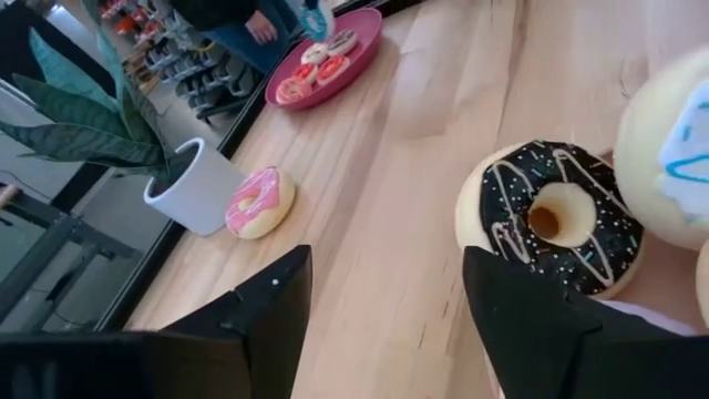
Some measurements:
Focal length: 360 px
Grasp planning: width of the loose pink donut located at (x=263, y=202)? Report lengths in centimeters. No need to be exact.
8
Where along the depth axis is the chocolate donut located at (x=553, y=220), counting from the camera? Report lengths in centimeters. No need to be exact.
17
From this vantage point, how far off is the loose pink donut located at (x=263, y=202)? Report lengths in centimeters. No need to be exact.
35
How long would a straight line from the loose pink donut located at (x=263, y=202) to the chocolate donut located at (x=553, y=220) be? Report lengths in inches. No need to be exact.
10
